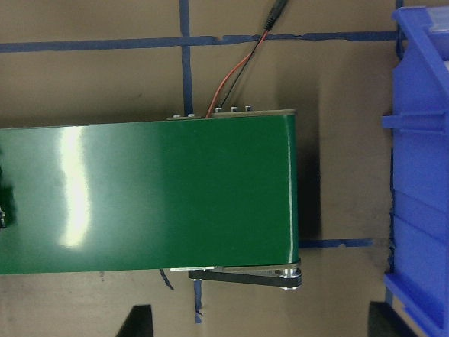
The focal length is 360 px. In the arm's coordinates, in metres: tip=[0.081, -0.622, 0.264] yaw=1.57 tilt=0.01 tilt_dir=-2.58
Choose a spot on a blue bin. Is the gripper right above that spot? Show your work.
Blue bin: at (428, 121)
Spot straight below the gripper: (245, 220)
Offset right in the picture ≈ 0.160 m
Offset up in the picture ≈ 0.092 m
Picture right, in the arm's axes = (cos(yaw), sin(yaw)) = (cos(1.57), sin(1.57)) = (0.001, 1.000)
Picture up, in the arm's axes = (-sin(yaw), cos(yaw)) = (-1.000, 0.001)
Move = offset right × picture right + offset up × picture up = 0.160 × (0.001, 1.000) + 0.092 × (-1.000, 0.001) = (-0.092, 0.160) m
Target = tip + move = (0.081, -0.622) + (-0.092, 0.160) = (-0.011, -0.462) m
Length of the move = √((-0.092)² + 0.160²) = 0.185 m
Lined up (within 0.02 m)? 0.185 ≥ 0.02, so no
